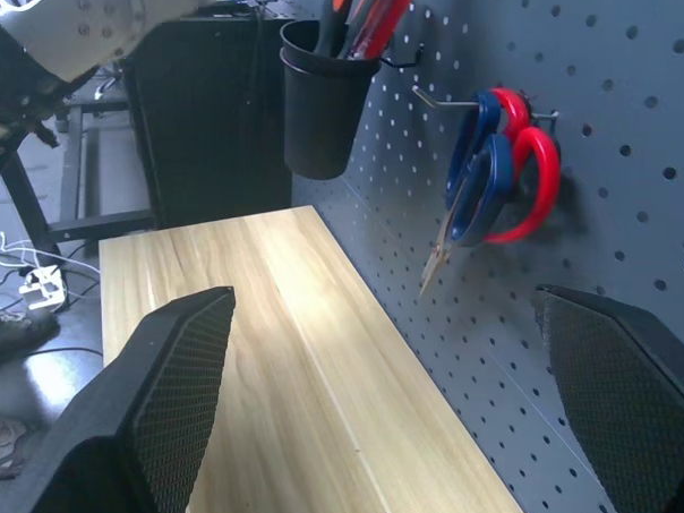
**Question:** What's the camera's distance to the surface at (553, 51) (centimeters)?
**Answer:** 23.9 centimeters.

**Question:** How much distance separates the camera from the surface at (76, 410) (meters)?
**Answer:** 0.061 meters.

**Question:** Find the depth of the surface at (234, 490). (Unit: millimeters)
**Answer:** 334 millimeters.

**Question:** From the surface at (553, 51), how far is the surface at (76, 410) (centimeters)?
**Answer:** 26.8 centimeters.

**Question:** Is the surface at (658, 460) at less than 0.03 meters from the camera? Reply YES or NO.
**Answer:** NO.

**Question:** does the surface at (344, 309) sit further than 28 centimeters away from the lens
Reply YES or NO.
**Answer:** YES.

